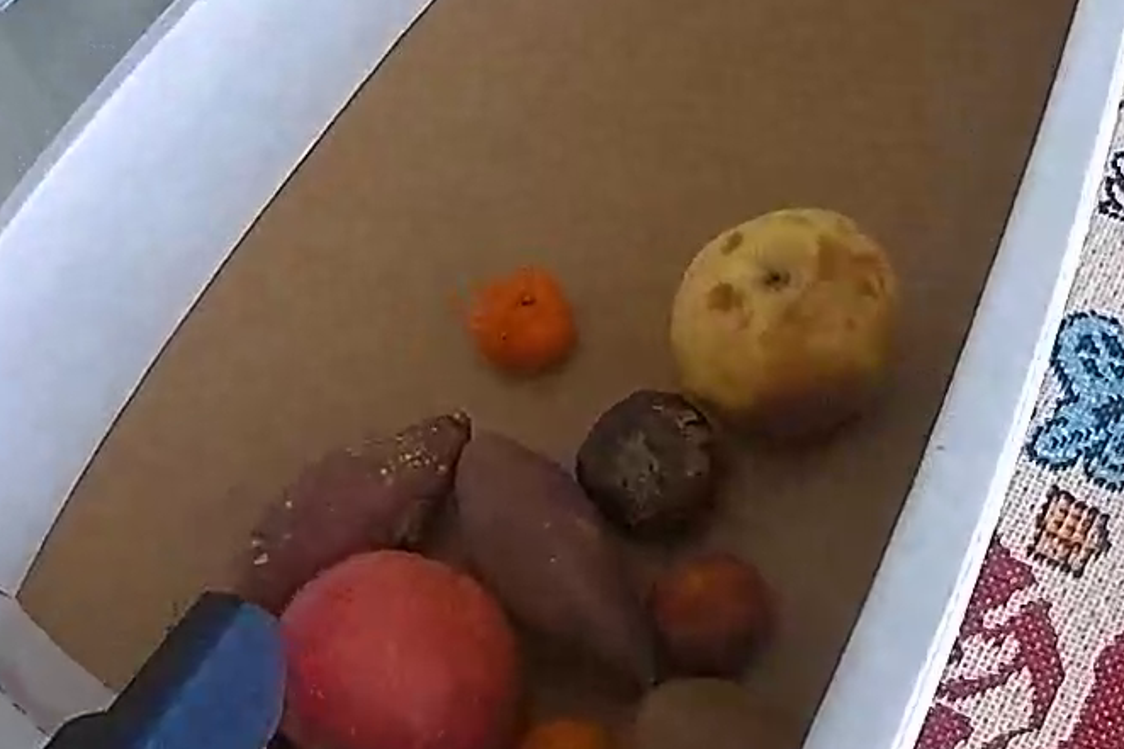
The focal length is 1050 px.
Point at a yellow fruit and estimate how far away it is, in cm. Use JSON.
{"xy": [790, 299], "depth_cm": 27.6}
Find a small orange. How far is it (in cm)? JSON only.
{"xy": [517, 321], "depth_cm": 32.5}
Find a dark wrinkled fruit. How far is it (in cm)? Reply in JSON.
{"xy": [649, 461], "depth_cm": 28.4}
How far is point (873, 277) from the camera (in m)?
0.283
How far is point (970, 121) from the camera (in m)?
0.374
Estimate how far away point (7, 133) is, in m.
1.418
